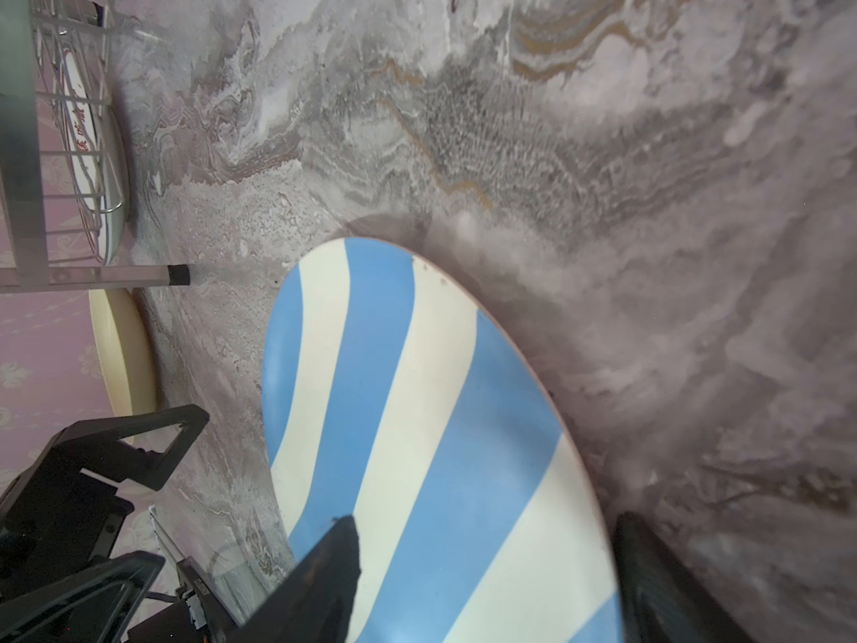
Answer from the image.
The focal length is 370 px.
- TCP lateral offset to the striped plate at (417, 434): 24mm to the left.
- the striped plate z-depth: 132mm.
